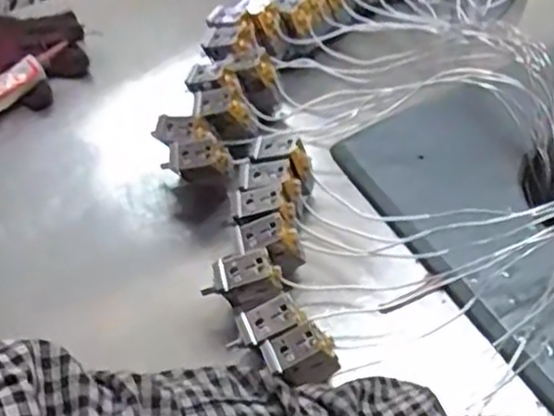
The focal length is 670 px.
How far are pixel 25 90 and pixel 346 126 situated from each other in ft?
0.971

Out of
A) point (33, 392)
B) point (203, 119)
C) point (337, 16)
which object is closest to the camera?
point (33, 392)

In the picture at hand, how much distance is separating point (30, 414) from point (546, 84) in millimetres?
489

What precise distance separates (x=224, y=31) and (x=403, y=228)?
25.4 centimetres

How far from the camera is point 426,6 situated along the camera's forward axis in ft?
2.298

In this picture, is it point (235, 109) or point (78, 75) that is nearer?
point (235, 109)

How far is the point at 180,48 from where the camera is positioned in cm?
68.2

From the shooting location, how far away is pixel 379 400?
1.095ft

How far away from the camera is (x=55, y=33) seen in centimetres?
68.2

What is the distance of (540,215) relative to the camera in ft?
1.546

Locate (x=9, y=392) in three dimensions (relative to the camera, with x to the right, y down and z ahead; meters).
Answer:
(-0.101, 0.070, 0.245)

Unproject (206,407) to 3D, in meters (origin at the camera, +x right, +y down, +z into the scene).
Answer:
(-0.031, 0.089, 0.292)

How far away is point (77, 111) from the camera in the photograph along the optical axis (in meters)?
0.647

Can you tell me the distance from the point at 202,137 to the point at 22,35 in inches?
10.34

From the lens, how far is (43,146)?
2.028ft

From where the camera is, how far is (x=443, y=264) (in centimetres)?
48.5

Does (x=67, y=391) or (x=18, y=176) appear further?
(x=18, y=176)

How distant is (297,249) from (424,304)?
0.108 m

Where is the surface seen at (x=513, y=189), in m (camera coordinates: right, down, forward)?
(0.200, -0.015, 0.582)

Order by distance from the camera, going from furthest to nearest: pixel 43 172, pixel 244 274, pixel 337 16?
pixel 337 16 → pixel 43 172 → pixel 244 274

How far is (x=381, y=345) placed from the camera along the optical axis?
501 mm

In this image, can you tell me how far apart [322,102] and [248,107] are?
0.065 metres
